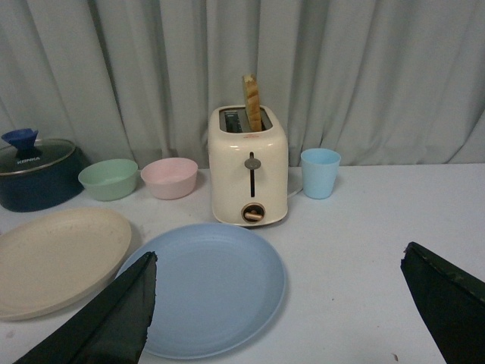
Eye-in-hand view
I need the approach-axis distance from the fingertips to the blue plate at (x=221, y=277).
231 millimetres
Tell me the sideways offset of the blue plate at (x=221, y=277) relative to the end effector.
39 millimetres left
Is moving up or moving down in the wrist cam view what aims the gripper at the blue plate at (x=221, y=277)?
Down
